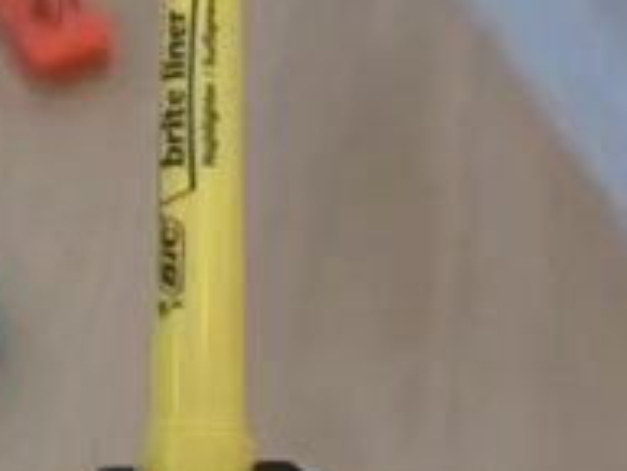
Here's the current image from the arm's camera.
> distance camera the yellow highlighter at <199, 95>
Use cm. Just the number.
11.5
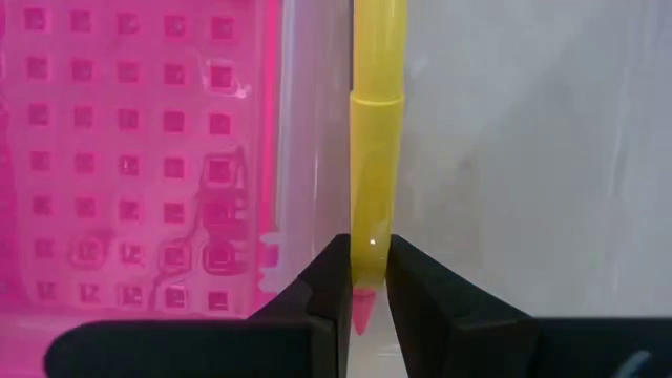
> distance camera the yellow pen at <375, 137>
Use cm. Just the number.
7.1
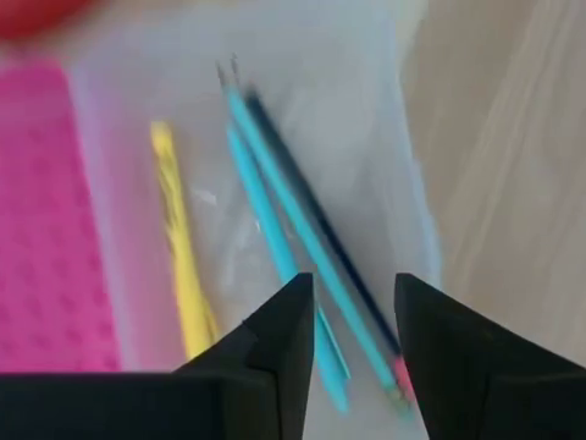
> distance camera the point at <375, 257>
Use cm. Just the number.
18.8
